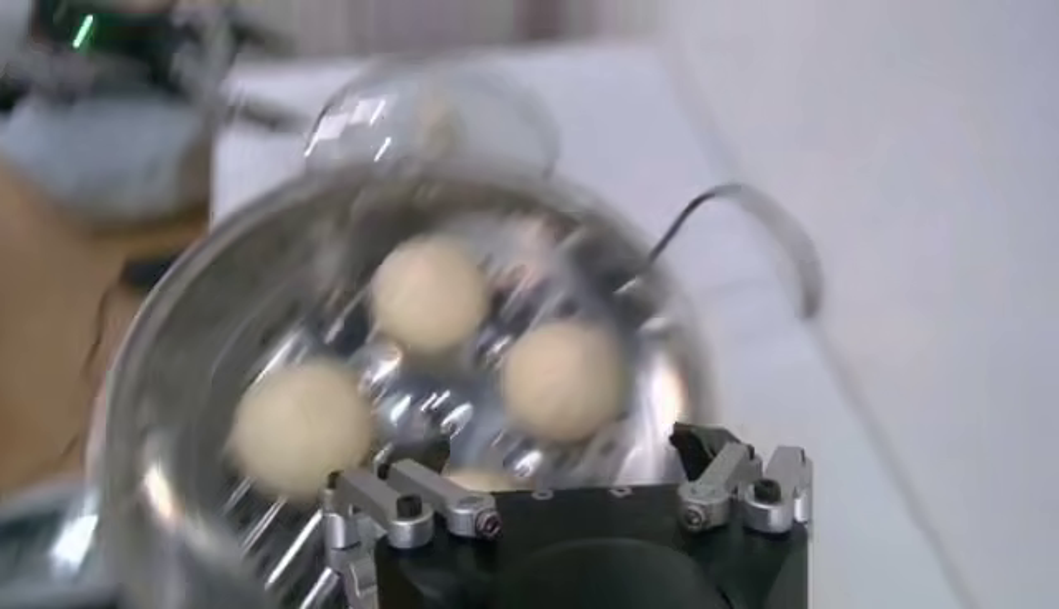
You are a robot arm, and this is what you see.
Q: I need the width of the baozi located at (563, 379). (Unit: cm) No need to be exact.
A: About 7 cm across.
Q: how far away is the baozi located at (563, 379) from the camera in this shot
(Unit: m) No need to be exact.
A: The depth is 0.30 m.
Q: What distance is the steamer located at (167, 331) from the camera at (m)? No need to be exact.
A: That's 0.29 m.
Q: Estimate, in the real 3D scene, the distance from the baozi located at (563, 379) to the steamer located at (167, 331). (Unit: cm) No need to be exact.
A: ~21 cm
